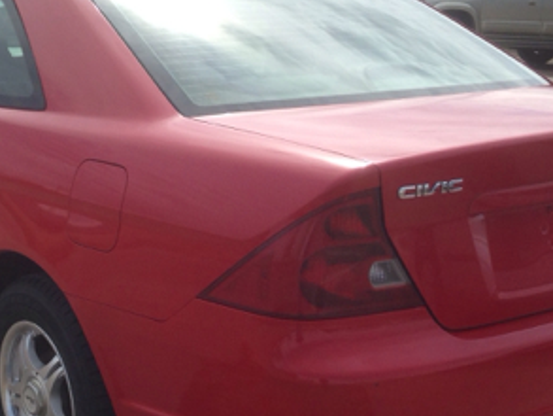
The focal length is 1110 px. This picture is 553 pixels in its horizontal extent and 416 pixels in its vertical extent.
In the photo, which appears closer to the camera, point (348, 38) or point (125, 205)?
point (125, 205)

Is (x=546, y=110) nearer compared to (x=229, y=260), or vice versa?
(x=229, y=260)

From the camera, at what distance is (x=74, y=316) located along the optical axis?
2.78 m

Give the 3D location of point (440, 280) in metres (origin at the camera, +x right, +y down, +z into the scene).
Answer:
(0.35, 0.16, 2.43)

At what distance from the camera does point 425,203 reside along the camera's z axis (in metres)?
2.36

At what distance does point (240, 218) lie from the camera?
7.66 feet

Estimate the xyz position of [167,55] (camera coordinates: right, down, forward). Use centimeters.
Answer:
(-28, -39, 292)

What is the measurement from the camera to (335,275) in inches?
90.7

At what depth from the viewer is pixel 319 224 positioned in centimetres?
227

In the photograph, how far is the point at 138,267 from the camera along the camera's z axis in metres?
2.53

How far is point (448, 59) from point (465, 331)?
122 cm

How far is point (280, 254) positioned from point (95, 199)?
61 centimetres

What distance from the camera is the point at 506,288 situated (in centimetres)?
255

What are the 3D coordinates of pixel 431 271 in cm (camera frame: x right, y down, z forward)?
(33, 14, 241)

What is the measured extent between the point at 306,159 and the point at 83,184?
66 centimetres

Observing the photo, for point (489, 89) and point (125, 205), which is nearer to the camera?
point (125, 205)

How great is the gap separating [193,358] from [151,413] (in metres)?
0.24

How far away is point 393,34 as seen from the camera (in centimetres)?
347

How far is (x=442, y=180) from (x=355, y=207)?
0.22 meters

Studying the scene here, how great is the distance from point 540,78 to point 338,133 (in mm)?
1305

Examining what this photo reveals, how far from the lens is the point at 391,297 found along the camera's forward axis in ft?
7.80
